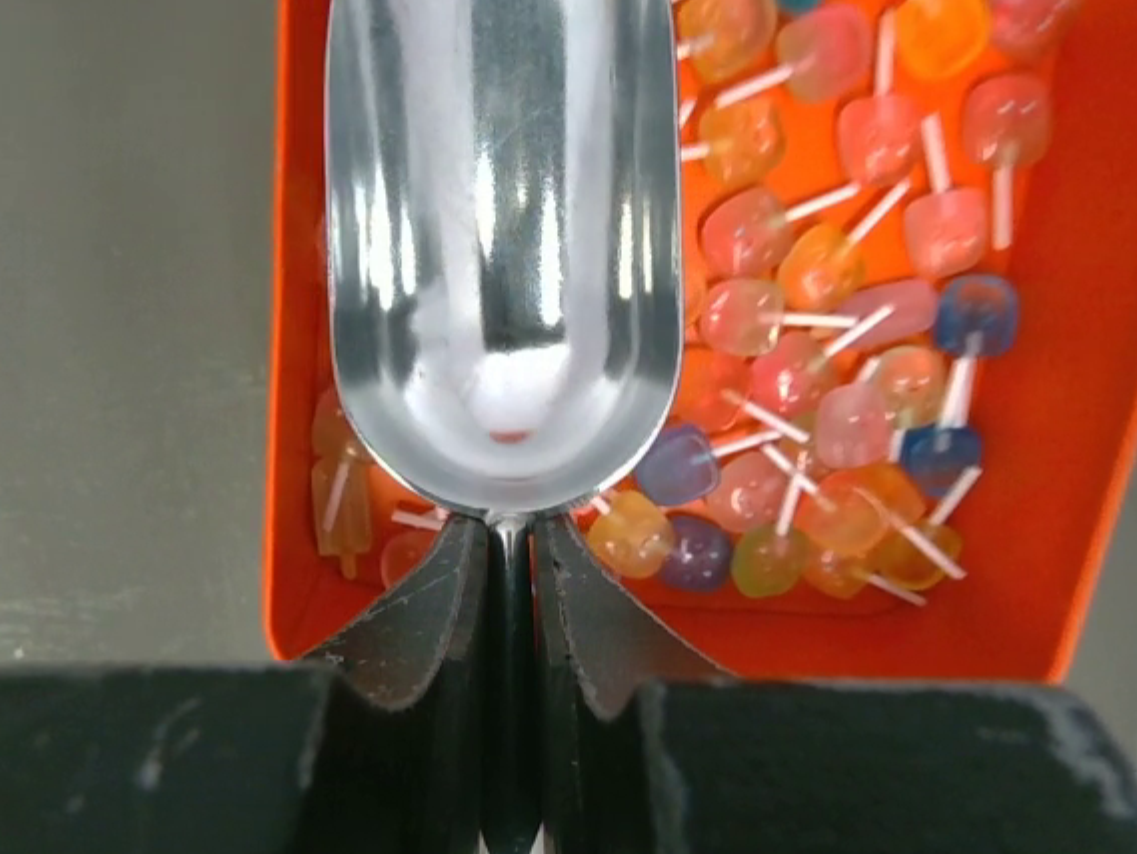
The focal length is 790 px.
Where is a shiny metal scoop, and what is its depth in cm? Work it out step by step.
Position in the image: (504, 149)
Opposite edges: (328, 219), (678, 219)
Size in pixels = 678 − 328 = 350 px
Actual size ≈ 5.6 cm
Distance from the camera = focal length × actual size / size in pixels = 790 × 5.6 / 350 = 12.6 cm
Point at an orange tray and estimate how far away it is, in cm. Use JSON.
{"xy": [1064, 403], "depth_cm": 18.5}
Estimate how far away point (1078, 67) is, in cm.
18.8
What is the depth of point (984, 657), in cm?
20.2
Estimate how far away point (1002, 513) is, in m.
0.203
